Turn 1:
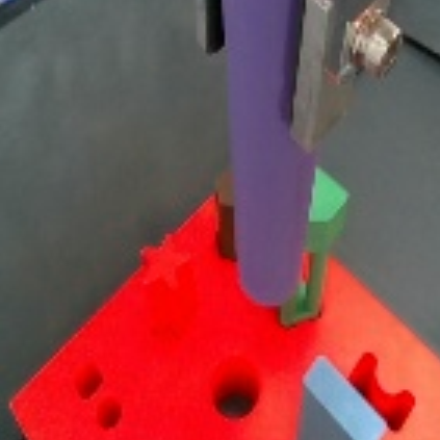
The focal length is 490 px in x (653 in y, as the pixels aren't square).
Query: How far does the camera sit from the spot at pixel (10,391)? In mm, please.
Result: 382 millimetres
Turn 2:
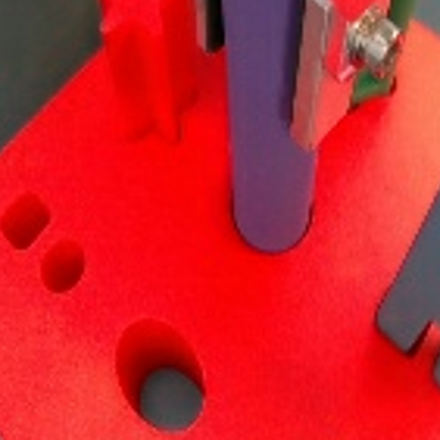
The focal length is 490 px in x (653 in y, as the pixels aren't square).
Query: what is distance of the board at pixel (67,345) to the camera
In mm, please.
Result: 188 millimetres
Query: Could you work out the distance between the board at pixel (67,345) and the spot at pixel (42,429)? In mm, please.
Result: 23 millimetres
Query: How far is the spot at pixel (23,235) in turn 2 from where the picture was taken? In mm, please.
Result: 224 millimetres
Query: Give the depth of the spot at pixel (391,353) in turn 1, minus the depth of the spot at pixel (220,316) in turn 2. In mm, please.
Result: 163 millimetres
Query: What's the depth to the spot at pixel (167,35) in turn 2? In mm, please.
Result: 190 millimetres
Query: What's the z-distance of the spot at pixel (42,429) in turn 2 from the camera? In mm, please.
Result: 178 millimetres
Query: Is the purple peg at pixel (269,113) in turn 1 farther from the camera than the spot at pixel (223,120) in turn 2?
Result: no
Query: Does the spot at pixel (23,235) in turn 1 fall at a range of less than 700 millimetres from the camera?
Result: yes
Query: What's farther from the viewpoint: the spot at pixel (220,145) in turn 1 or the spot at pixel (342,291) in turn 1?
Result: the spot at pixel (220,145) in turn 1
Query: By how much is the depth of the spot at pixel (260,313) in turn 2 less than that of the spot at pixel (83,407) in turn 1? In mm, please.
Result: 158 millimetres
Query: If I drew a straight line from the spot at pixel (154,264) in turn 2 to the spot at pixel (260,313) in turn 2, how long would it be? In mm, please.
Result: 45 millimetres
